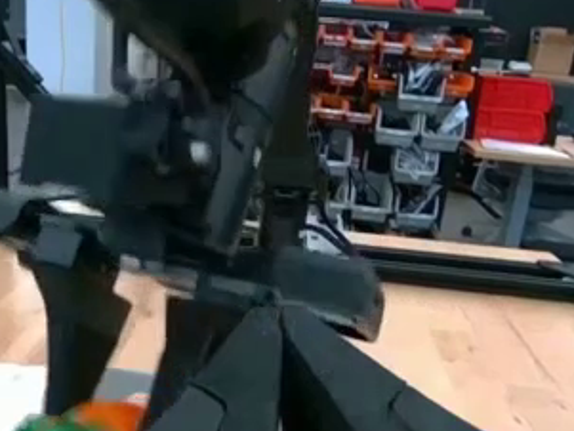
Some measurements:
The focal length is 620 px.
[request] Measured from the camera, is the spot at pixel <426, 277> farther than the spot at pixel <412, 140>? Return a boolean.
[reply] False
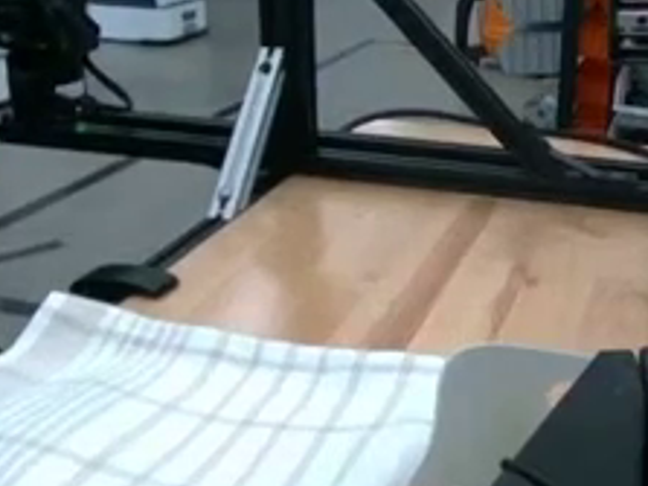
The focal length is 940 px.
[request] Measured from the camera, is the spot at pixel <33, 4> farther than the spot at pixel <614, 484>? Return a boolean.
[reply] True
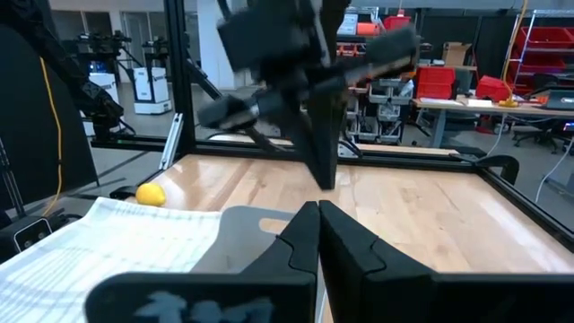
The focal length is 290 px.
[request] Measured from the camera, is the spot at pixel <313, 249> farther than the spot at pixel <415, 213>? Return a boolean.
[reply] False
